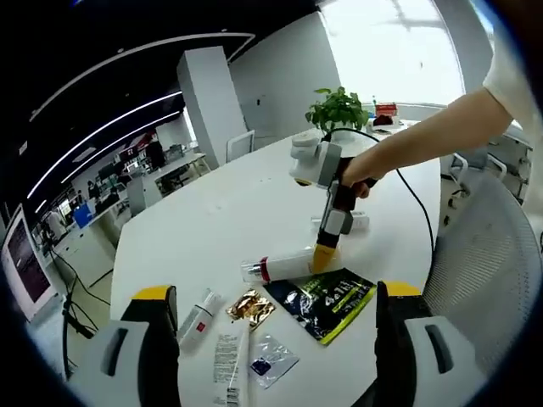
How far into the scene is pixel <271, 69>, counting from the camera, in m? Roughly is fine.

Maybe 2.54 m.

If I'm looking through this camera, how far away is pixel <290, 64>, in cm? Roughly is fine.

I'd estimate 227 cm.

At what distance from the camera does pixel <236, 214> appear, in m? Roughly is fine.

The depth is 0.53 m.

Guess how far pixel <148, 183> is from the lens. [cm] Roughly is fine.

The camera is 184 cm from pixel <148, 183>.

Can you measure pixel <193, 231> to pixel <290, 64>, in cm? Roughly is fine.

I get 297 cm.

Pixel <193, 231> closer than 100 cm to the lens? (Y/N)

Y

